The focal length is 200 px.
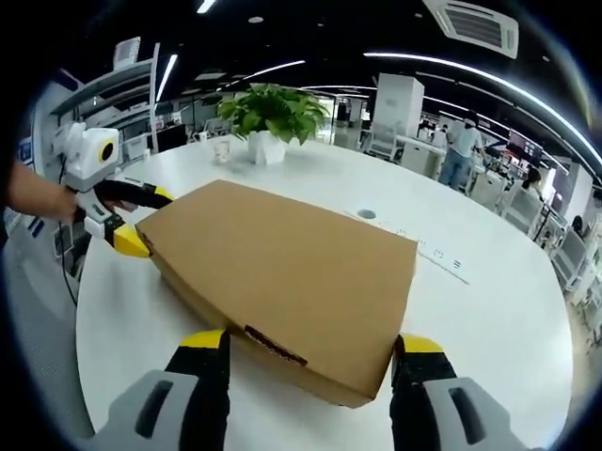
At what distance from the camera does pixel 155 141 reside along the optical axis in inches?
52.20

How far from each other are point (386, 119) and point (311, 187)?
5224 millimetres

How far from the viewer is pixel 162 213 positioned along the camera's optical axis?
18.3 centimetres

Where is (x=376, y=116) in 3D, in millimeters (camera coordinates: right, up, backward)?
(1773, 3363, -4327)

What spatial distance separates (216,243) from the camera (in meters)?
0.148

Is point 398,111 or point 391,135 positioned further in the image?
point 398,111

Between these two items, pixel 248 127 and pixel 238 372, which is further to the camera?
pixel 248 127

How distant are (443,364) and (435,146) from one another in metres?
5.506

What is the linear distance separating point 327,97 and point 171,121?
5.055 meters

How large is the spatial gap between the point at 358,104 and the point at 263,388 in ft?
21.411

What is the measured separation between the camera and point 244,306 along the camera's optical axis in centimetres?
10.7

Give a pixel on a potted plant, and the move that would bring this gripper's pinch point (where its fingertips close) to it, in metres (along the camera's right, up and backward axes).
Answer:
(273, 117), offset (-0.127, 0.447, -0.399)

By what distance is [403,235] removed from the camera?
358mm

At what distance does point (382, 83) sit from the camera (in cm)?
375.2

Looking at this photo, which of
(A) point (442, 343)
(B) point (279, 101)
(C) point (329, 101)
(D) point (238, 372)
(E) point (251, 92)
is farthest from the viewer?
(C) point (329, 101)

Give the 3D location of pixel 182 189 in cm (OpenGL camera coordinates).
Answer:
(-37.6, 15.8, -48.5)

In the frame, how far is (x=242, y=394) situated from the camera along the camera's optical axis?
13.5 centimetres

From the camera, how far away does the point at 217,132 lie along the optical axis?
4323mm
